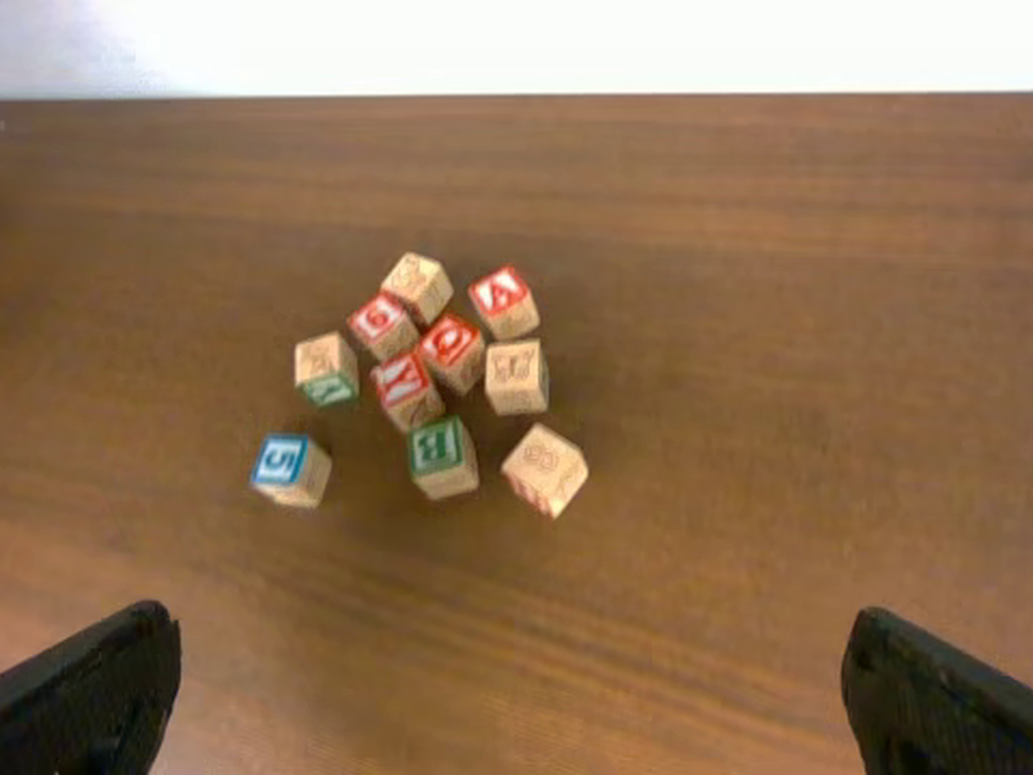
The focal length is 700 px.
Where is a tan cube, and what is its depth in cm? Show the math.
Location: (545, 470)
Edges: (516, 446), (575, 493)
Size in the image = √((575 - 516)² + (493 - 446)²) = 75 px
True size ≈ 4.1 cm
Distance = focal length × true size / size in the image = 700 × 4.1 / 75 = 38.3 cm
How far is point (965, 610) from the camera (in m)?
0.31
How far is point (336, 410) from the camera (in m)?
0.45
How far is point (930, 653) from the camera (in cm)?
7.8
